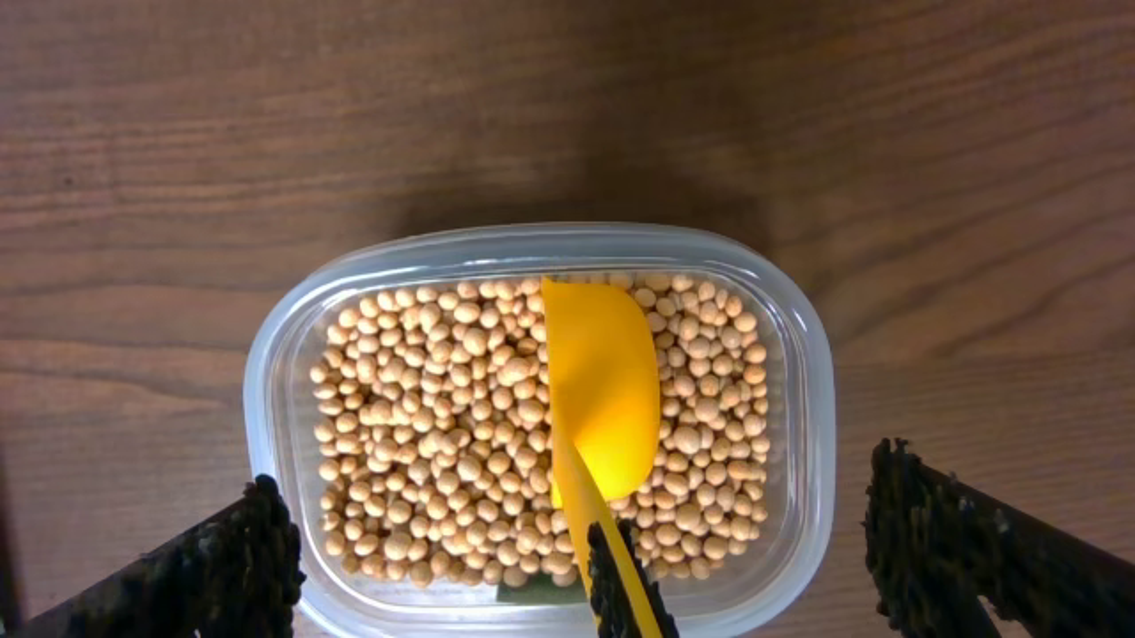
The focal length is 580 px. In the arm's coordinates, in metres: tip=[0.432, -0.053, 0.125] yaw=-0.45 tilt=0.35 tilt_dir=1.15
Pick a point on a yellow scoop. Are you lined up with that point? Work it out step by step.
Yellow scoop: at (600, 344)
Going straight down, the gripper lands at: (564, 436)
Error right in the image: about 0.010 m
Error up in the image: about 0.024 m
Image right, in the arm's axes = (cos(yaw), sin(yaw)) = (cos(-0.45), sin(-0.45)) = (0.900, -0.435)
Image up, in the arm's axes = (-sin(yaw), cos(yaw)) = (0.435, 0.900)
Move = error right * image right + error up * image up = 0.010 * (0.900, -0.435) + 0.024 * (0.435, 0.900) = (0.019, 0.017) m
New position = tip + move = (0.432, -0.053) + (0.019, 0.017) = (0.451, -0.036) m
Length of the move = sqrt(0.019^2 + 0.017^2) = 0.025 m
Lined up (within 0.02 m)? 0.025 >= 0.02, so no
